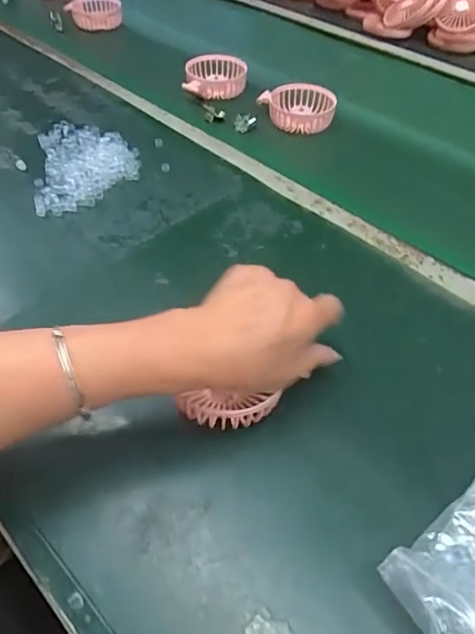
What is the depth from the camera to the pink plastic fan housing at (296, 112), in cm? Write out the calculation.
Opposite edges: (257, 102), (337, 102)
Actual size across the view ≈ 11.2 cm
Size in the image = 337 - 257 = 80 px
Focal length ≈ 480 px
Depth = focal length × actual size / size in the image = 480 × 11.2 / 80 = 67.2 cm
